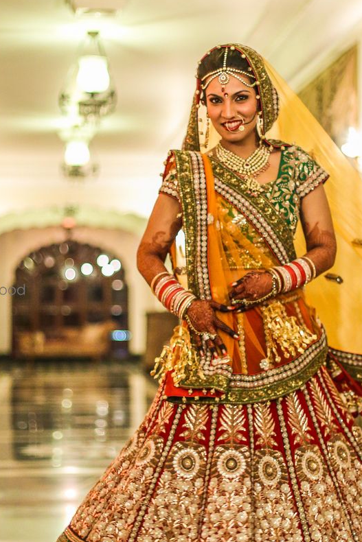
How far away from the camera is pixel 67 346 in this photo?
2622cm

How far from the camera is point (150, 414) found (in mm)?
3454

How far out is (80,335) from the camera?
26.4 m

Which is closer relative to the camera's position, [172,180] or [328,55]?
[172,180]

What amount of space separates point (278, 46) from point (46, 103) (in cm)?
449

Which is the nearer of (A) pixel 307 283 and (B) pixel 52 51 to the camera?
(A) pixel 307 283

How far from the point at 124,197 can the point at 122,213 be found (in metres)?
0.50

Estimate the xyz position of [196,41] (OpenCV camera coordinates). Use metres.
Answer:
(0.16, -2.25, 10.53)

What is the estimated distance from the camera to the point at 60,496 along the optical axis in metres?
6.83

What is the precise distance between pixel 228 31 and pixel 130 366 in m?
14.5

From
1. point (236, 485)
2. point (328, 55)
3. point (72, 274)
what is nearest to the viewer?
point (236, 485)

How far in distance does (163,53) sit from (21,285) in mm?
15533

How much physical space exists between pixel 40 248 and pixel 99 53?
15.6 m

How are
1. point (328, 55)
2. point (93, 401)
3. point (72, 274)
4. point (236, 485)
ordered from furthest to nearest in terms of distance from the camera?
point (72, 274)
point (93, 401)
point (328, 55)
point (236, 485)

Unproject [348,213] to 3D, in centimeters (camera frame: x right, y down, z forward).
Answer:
(59, -20, 374)

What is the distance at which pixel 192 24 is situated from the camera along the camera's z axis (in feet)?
32.4

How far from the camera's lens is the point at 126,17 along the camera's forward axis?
960cm

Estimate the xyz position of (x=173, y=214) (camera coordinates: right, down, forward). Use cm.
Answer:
(-2, -18, 349)

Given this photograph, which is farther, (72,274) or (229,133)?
(72,274)

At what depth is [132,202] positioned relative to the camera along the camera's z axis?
19.8 m

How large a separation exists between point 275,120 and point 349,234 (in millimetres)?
479

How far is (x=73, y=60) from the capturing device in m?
11.3

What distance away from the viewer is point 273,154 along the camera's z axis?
11.7 feet
